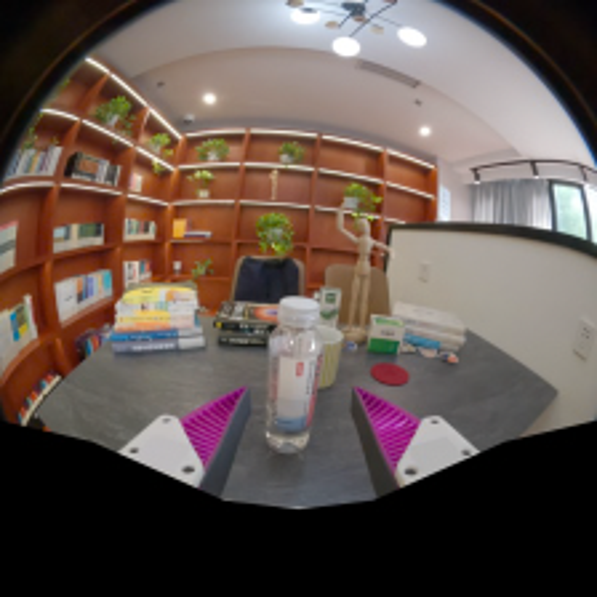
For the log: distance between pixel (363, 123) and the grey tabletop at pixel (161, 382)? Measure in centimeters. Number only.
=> 275.4
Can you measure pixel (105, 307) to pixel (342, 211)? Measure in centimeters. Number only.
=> 195.2
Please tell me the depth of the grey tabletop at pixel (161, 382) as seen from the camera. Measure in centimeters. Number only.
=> 34.3
